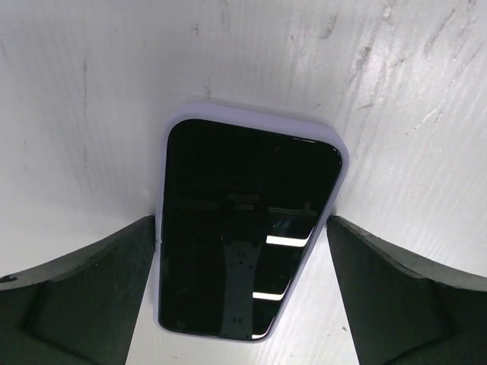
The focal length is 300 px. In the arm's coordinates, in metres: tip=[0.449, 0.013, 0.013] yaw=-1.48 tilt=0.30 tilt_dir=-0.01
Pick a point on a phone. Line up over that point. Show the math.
Phone: pixel (243, 228)
Going straight down, the gripper lands at: (241, 221)
Gap right in the picture ≈ 0.001 m
Gap up in the picture ≈ 0.004 m
Picture right, in the arm's axes = (cos(yaw), sin(yaw)) = (cos(-1.48), sin(-1.48)) = (0.091, -0.996)
Picture up, in the arm's axes = (-sin(yaw), cos(yaw)) = (0.996, 0.091)
Move = gap right × picture right + gap up × picture up = 0.001 × (0.091, -0.996) + 0.004 × (0.996, 0.091) = (0.004, -0.001) m
Target = tip + move = (0.449, 0.013) + (0.004, -0.001) = (0.453, 0.012) m
Length of the move = √(0.004² + (-0.001)²) = 0.004 m
Lined up before moving (within 0.02 m)? 0.004 < 0.02, so yes
